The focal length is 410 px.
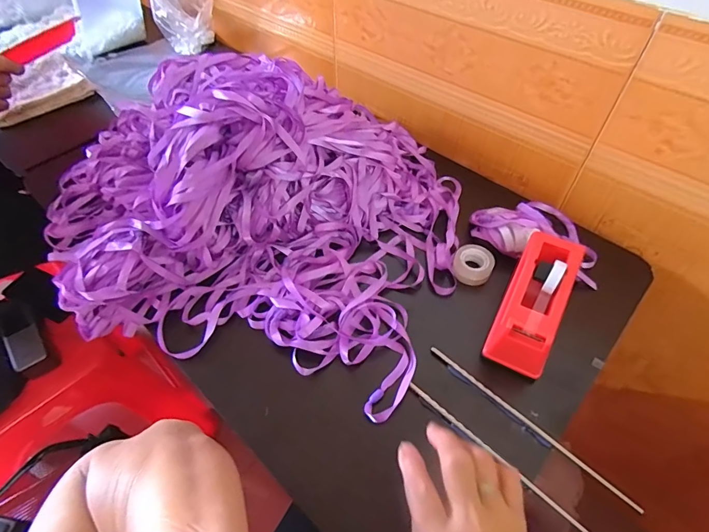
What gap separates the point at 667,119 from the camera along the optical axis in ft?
1.477

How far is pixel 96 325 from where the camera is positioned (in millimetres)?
492

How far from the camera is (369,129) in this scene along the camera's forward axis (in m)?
0.581

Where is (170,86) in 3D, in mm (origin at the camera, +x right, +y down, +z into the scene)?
(-237, -232, 527)

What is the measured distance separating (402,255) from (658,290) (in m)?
0.374

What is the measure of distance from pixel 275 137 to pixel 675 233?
0.515m

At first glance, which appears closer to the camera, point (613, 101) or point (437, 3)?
point (613, 101)

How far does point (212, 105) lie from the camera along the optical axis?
46.6 cm

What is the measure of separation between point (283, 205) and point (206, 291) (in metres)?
0.142

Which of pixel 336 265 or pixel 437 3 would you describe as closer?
pixel 336 265

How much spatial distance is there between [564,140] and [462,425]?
396 millimetres

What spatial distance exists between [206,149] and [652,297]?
0.641 meters

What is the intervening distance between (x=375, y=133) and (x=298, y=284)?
0.841ft

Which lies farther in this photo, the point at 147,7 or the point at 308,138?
the point at 147,7

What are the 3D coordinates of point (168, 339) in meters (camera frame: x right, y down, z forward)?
(-0.212, 0.084, 0.466)

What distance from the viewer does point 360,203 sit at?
21.82 inches

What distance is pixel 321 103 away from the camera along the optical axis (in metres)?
0.568

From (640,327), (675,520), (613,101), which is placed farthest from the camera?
(675,520)

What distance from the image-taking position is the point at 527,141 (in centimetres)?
58.4

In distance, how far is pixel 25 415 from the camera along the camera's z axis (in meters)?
0.723

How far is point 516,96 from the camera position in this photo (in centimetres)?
55.0

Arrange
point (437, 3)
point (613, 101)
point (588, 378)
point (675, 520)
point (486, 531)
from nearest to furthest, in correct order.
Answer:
point (486, 531) → point (588, 378) → point (613, 101) → point (437, 3) → point (675, 520)

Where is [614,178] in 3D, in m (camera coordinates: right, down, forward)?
(0.340, -0.115, 0.534)
